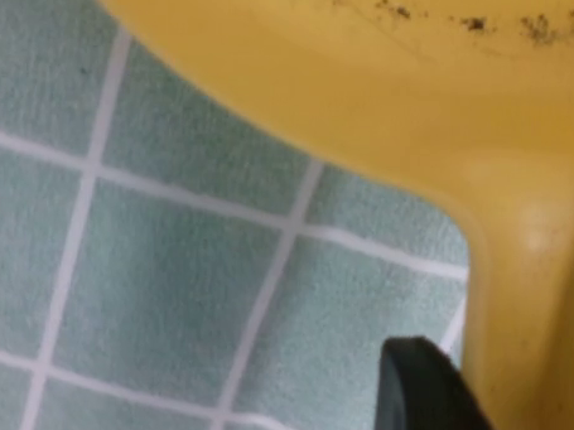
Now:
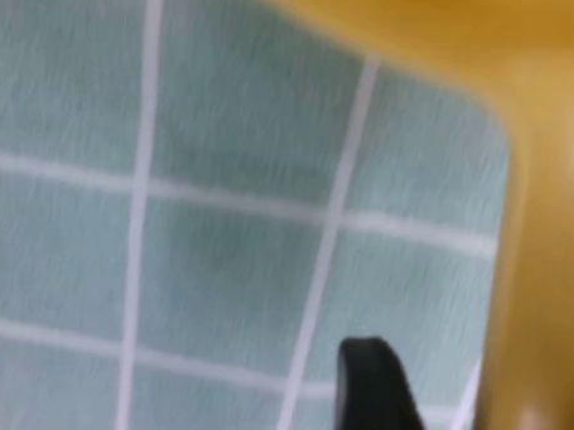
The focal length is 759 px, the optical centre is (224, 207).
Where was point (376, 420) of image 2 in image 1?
on the gripper
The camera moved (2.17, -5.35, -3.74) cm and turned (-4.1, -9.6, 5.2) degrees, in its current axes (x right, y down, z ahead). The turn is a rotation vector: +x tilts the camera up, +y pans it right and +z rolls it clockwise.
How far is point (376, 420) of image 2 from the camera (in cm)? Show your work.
Same point in image 1: it moves with the camera, so can't triangulate
Estimated depth ≈ 8.7 cm
